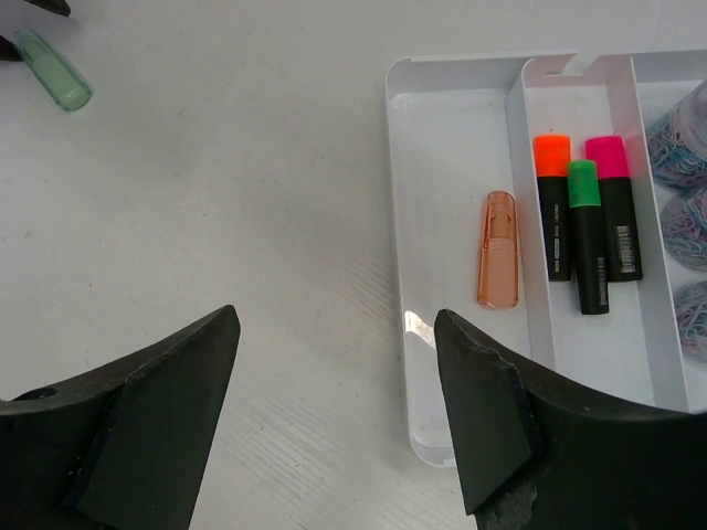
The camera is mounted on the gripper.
Quick one: fingertip distance to the pink marker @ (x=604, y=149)? Report lengths in cm. roughly 26.3 centimetres
How far off are the gripper fingertips from the long white plastic tray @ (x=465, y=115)? Report lengths in cm. roughly 24.7 centimetres
